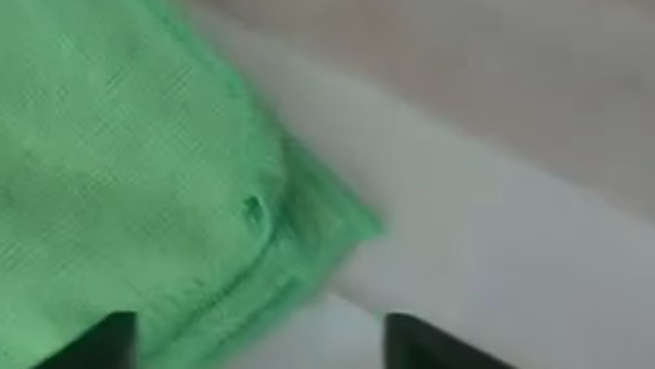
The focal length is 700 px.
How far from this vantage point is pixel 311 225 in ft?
0.53

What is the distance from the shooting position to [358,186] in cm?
16.5

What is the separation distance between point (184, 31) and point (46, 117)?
43 mm

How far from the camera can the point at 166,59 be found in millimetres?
176

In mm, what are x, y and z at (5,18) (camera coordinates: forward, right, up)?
(178, -87, 45)

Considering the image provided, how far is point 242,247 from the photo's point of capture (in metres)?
0.16

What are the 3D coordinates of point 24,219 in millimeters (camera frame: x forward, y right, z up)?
(166, -76, -8)

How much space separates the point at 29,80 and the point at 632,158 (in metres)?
0.15

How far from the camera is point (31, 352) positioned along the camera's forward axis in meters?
0.16

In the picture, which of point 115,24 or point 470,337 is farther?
point 115,24

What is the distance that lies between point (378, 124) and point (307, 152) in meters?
0.02

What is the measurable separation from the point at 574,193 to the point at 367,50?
0.06m

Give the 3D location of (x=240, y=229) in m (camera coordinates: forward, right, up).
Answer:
(0.163, -0.021, -0.011)

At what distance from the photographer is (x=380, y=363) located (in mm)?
154

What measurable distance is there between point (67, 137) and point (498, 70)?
10.6cm

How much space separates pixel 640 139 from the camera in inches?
6.53

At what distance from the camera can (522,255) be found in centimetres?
15.9

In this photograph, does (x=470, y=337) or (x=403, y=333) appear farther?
(x=470, y=337)

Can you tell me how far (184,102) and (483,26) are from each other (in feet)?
0.24

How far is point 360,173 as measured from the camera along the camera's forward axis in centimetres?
16.6

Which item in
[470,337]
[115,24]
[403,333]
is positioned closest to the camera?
[403,333]

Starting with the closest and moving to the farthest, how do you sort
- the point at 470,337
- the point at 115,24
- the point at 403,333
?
the point at 403,333 < the point at 470,337 < the point at 115,24

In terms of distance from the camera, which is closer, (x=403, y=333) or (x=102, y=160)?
(x=403, y=333)
